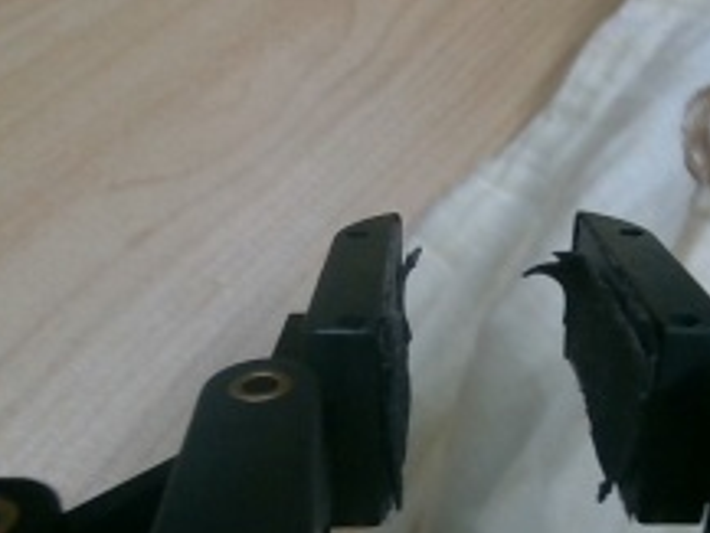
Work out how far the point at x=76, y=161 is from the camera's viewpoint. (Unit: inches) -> 6.4 in
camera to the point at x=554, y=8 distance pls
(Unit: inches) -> 7.4 in
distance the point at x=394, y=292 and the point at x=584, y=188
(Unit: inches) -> 3.3 in
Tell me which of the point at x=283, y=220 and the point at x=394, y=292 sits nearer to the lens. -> the point at x=394, y=292
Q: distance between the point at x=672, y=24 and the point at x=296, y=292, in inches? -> 4.6 in
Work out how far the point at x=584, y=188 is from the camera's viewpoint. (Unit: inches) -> 6.2 in
